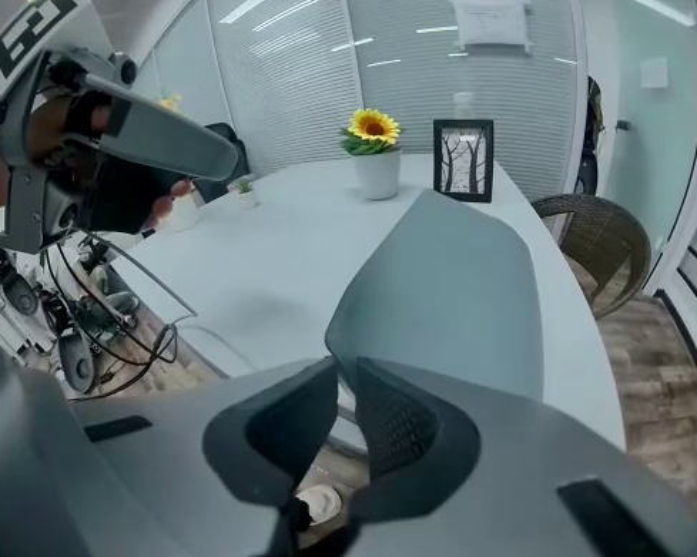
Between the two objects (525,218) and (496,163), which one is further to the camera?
(496,163)

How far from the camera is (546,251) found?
0.220 m

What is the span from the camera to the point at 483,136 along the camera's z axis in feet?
0.974

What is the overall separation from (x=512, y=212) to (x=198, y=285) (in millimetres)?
525

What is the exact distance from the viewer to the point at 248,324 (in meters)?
0.217

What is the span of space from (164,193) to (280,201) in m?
0.461

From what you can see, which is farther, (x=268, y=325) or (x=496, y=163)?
(x=496, y=163)

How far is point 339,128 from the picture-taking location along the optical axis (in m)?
1.059

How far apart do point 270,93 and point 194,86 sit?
3.088 feet

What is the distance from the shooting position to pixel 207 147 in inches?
3.57

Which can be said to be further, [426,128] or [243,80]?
[243,80]

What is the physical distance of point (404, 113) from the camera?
34.65 inches

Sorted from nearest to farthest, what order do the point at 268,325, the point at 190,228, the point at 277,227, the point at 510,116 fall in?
the point at 268,325, the point at 277,227, the point at 190,228, the point at 510,116

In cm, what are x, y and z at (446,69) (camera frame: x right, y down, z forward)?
(45.7, -94.8, 66.2)

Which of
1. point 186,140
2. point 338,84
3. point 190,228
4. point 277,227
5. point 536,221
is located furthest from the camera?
point 338,84

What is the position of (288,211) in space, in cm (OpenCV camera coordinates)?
(-13.9, -15.3, 47.0)

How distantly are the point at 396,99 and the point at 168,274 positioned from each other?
1.182 metres

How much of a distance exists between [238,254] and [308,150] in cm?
117.7

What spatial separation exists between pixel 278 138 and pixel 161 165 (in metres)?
1.519

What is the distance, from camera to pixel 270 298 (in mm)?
245

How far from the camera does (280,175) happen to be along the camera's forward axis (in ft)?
2.814

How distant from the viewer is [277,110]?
43.96 inches

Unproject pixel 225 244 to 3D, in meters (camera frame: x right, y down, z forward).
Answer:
(-0.242, -0.063, 0.387)
